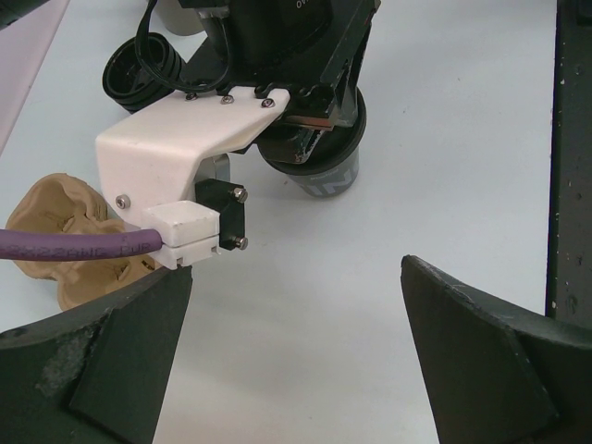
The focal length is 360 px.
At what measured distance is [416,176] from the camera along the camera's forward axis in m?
0.35

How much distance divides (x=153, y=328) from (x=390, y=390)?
0.827 feet

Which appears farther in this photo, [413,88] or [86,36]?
[86,36]

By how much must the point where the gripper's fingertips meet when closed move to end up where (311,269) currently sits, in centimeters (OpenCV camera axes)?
(1.3, 2.6, 20.4)

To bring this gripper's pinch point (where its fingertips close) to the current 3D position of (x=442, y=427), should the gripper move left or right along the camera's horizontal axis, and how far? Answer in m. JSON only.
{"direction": "right", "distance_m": 0.046}

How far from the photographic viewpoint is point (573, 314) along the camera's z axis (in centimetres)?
28.4

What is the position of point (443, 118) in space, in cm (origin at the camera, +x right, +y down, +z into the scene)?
(14.6, -10.7, 36.4)

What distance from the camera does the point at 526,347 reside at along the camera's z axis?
2.69 inches

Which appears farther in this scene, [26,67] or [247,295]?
[26,67]

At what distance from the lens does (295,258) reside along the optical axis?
36.0cm

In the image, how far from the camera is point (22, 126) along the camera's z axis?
0.53m

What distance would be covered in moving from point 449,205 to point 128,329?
307 millimetres

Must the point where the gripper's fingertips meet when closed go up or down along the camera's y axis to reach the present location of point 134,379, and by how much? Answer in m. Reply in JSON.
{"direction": "down", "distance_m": 0.025}

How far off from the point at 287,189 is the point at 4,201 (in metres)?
0.41

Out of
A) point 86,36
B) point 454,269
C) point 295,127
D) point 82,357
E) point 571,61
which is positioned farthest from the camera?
point 86,36

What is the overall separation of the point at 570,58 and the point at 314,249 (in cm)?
30.8

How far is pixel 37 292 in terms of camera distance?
1.425 ft

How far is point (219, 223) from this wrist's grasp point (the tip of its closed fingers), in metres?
0.04

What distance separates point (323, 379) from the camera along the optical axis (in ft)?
1.05

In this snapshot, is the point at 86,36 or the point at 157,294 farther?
the point at 86,36

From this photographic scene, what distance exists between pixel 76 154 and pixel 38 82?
0.17 metres

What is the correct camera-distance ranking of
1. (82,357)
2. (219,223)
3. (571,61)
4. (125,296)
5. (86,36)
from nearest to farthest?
1. (82,357)
2. (125,296)
3. (219,223)
4. (571,61)
5. (86,36)

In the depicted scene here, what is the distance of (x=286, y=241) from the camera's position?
14.51 inches

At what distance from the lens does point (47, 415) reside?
0.220 ft

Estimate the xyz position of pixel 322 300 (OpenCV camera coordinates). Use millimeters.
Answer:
(22, 71, 341)

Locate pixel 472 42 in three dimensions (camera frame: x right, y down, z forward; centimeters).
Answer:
(18.4, -19.5, 38.1)

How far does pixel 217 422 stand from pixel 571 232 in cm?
35.4
